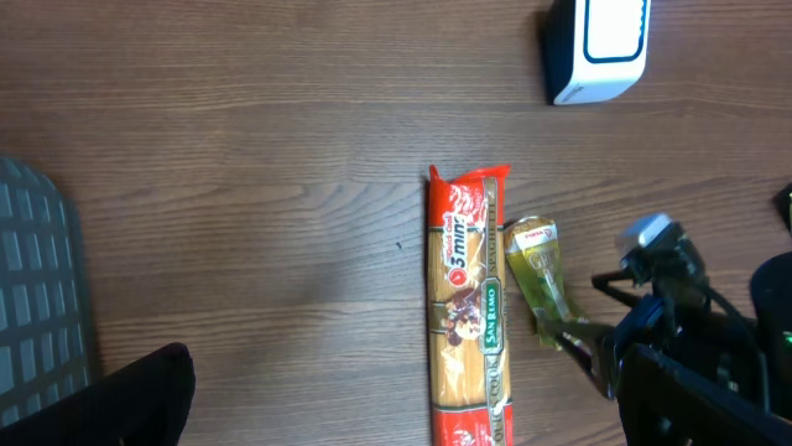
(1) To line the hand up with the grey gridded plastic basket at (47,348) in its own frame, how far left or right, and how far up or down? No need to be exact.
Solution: 25 cm left; 13 cm down
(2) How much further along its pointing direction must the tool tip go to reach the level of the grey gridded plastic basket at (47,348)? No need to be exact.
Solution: 14 cm
